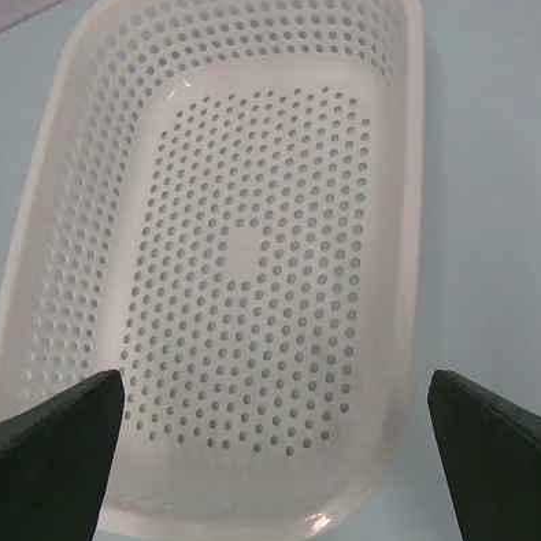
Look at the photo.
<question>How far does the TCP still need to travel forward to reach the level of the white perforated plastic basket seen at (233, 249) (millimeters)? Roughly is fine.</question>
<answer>~196 millimeters.</answer>
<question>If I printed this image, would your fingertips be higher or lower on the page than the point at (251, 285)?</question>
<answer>Lower.</answer>
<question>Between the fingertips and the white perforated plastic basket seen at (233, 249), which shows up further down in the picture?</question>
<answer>The fingertips.</answer>
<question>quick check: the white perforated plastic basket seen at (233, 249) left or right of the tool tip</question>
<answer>Left.</answer>
